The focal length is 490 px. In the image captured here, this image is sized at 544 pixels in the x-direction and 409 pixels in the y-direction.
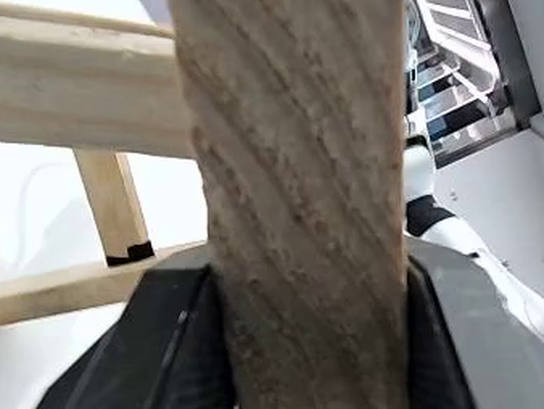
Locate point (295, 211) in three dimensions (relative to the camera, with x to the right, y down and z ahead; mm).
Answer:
(3, 1, 70)

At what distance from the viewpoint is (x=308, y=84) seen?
0.068 m

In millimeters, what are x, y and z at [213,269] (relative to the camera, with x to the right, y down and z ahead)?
(-9, 10, 74)

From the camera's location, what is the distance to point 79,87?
0.108 metres

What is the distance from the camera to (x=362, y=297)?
71mm

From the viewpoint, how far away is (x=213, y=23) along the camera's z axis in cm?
6.9

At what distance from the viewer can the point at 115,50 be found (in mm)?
107

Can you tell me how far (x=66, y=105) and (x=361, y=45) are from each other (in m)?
0.071

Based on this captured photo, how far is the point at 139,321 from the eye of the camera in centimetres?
6.6

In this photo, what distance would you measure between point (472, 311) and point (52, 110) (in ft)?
0.308

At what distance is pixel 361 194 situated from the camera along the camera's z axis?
6.9 cm

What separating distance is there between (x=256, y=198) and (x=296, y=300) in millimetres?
16

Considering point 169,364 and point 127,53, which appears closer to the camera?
point 169,364

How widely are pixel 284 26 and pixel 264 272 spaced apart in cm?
3.5

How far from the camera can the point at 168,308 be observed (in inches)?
2.66

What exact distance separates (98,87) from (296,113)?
0.058m

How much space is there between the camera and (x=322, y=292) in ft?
0.235

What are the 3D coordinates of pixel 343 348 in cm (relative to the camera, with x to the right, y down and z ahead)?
(1.1, 2.2, 7.3)
